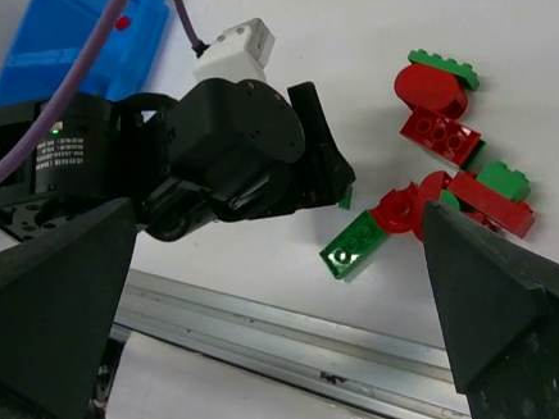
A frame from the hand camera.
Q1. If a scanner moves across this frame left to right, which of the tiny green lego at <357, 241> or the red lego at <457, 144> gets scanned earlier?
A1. the tiny green lego

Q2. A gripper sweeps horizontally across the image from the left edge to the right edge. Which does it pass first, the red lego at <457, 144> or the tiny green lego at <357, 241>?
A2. the tiny green lego

